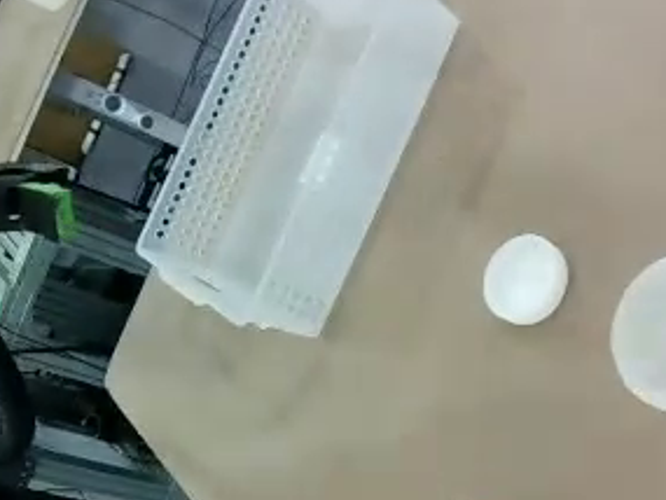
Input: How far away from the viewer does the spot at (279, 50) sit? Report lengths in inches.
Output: 30.4 in.
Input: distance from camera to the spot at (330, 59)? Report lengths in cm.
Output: 75.0 cm.
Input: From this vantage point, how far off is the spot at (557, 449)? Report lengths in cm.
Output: 45.0 cm.
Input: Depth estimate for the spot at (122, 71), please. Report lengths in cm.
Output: 358.1 cm.
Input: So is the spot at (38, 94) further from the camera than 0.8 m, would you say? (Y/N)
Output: Y.
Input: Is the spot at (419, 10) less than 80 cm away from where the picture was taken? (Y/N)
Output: Y.
